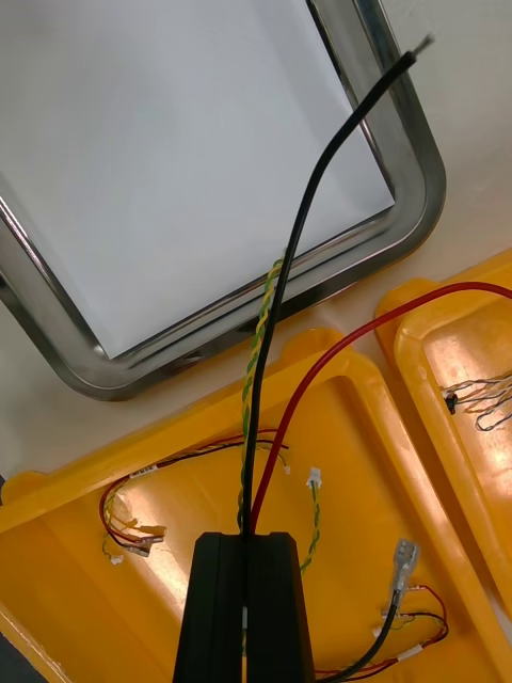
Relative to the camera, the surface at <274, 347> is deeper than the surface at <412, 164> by 0.064 meters.
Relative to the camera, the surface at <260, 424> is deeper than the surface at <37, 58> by 0.070 meters.
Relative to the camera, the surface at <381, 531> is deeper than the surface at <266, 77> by 0.096 meters.
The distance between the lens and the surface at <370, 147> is 0.245 meters.
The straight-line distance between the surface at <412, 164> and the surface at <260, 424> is 0.191 meters.
